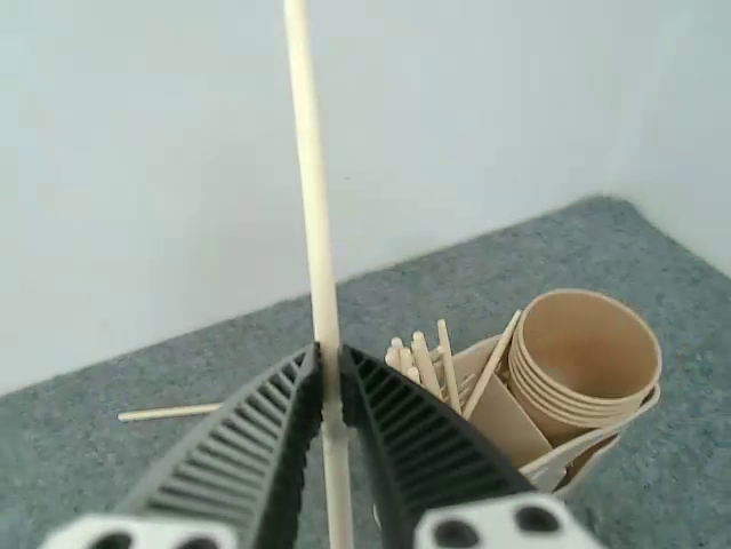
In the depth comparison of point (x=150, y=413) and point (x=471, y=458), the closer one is point (x=471, y=458).
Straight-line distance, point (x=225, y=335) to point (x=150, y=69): 26 cm.
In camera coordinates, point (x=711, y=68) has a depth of 55 cm.
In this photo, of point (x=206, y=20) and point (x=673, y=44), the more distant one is point (x=673, y=44).
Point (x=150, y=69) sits 34 cm from the camera.
